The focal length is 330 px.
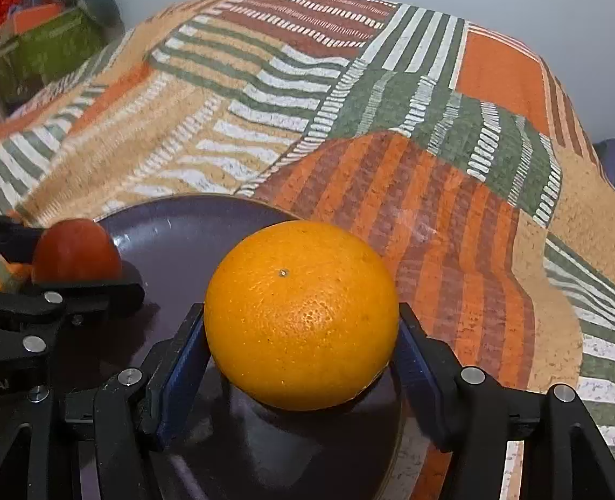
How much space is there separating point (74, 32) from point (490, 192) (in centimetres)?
154.6

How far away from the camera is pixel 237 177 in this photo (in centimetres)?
21.6

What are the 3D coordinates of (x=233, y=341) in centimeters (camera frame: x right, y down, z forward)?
(-2.0, 2.5, 8.8)

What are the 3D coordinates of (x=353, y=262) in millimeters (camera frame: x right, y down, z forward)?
(13, 3, 94)

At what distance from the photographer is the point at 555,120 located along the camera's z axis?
272 mm

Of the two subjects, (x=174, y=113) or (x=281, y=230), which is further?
(x=174, y=113)

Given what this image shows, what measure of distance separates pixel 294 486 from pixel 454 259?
0.143 m

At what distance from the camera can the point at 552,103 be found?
0.936 ft

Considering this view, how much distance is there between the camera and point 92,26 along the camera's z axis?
96.7 cm

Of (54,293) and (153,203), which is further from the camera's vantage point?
(153,203)

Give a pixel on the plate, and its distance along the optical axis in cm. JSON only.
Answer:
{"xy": [195, 223], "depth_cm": 16.6}

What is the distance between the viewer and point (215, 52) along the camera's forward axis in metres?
0.280

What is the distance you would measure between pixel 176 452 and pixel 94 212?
159 mm

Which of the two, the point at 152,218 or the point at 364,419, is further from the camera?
the point at 152,218

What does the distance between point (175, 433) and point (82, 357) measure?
9.3cm

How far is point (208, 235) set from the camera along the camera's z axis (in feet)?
0.533

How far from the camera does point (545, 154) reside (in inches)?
8.74

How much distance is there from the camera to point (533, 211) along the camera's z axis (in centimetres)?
21.3

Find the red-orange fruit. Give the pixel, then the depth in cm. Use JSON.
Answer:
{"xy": [75, 250], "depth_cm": 11.2}
